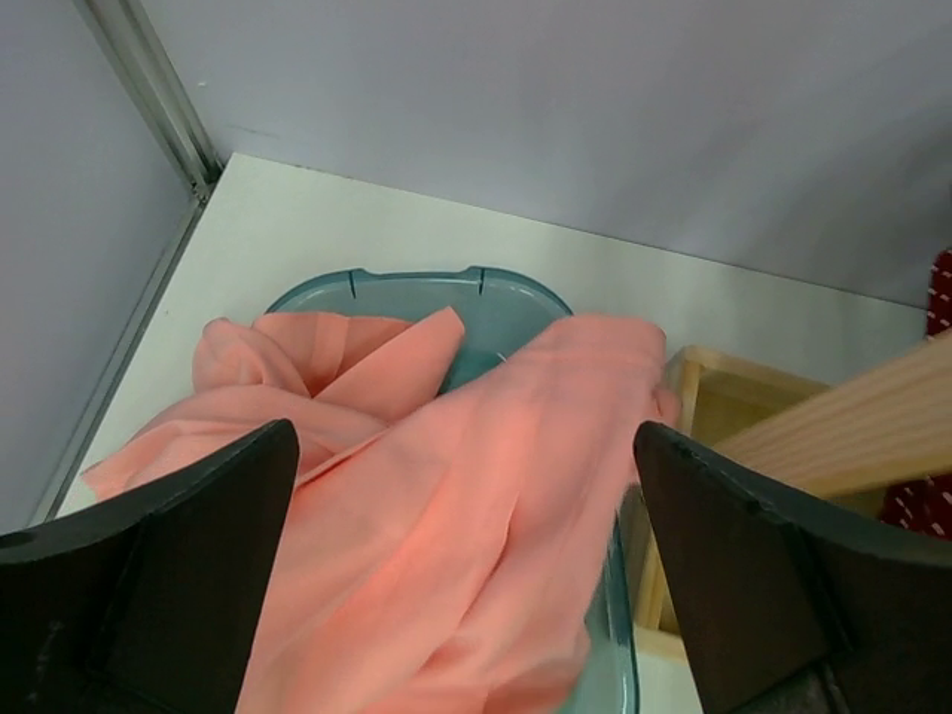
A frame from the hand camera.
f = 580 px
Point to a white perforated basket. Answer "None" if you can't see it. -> None
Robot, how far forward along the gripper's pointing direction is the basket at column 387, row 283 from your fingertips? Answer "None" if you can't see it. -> The approach-axis offset between the TCP and the basket at column 387, row 283 is 272mm.
